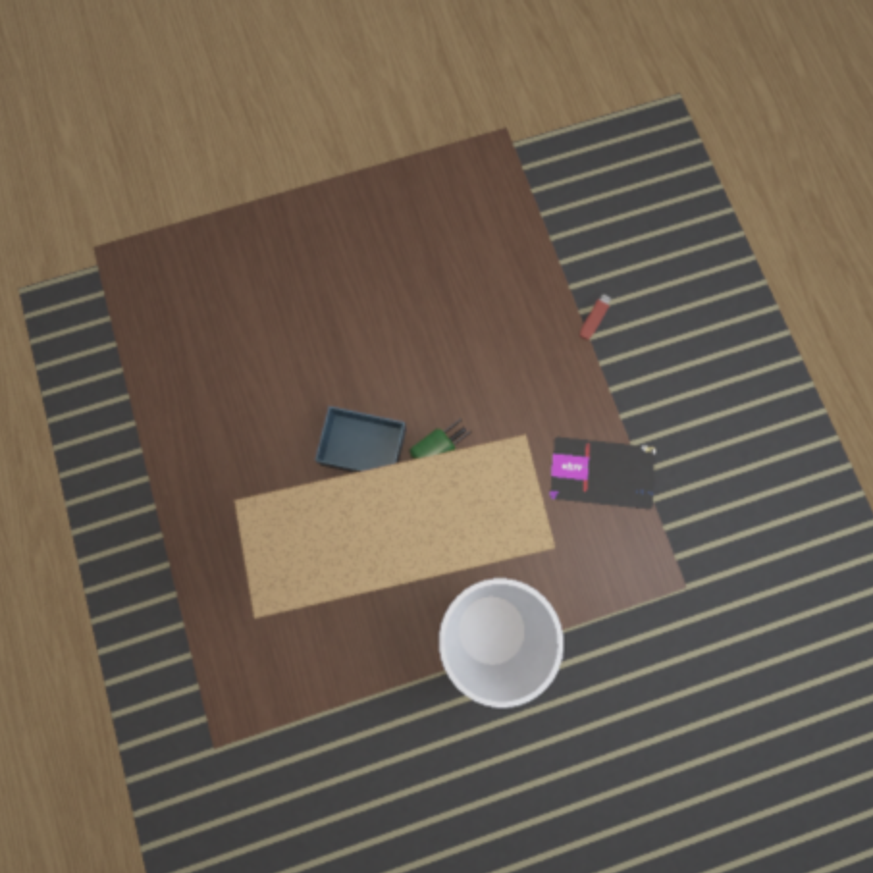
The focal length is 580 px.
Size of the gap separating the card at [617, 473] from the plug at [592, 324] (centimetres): 8.9 cm
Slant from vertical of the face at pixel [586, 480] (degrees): 90 deg
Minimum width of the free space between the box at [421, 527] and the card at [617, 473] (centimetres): 3.3 cm
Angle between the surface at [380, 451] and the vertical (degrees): 90 deg
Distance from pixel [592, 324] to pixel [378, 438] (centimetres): 21.2 cm
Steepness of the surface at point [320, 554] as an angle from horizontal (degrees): 0 deg
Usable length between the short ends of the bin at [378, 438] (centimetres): 6.1 cm
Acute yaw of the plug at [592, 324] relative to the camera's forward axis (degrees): 31 deg
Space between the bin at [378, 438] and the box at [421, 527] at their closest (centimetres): 1.0 cm
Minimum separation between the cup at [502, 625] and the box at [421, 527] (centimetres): 1.2 cm
